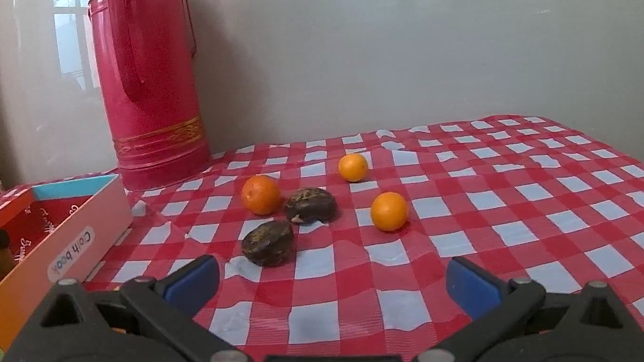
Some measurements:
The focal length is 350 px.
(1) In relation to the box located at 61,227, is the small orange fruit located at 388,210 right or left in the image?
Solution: Right
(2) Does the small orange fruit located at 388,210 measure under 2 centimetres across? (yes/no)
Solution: No
